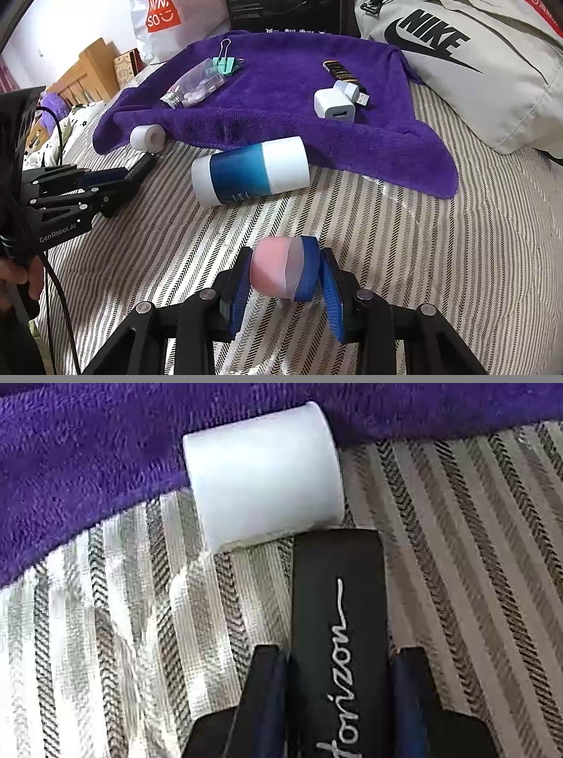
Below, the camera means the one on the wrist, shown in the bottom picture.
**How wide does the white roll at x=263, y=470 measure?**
1.2 in.

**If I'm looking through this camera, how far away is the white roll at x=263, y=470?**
4.9 in.

